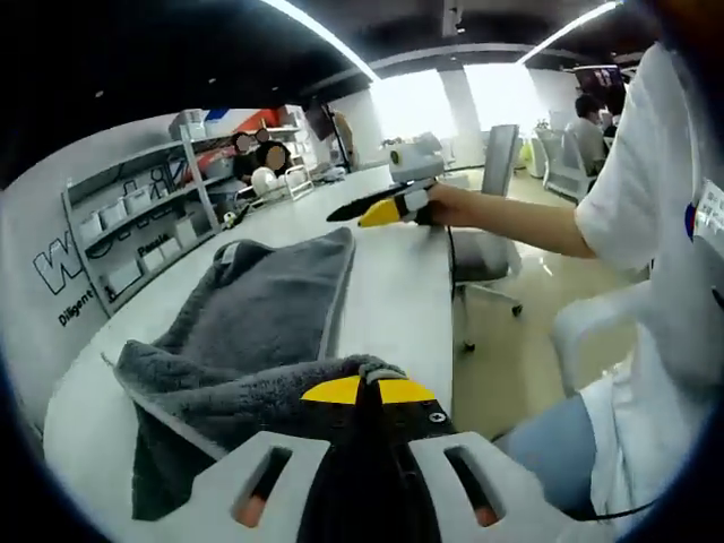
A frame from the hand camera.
The scene depth at the office chair @ column 484, row 256 is 79.8cm.
The z-distance from the camera to the grey towel @ column 266, row 306 is 26.1cm.
Taking depth into account, point column 363, row 387 and the office chair @ column 484, row 256 are 82.4cm apart.
Point column 379, row 231 appears at a camera distance of 40.2cm.
Relative to the camera, point column 322, row 182 sits at a depth of 169.2cm.
The white table @ column 396, row 293 and point column 363, row 387 differ in depth, and the closer of them is point column 363, row 387.
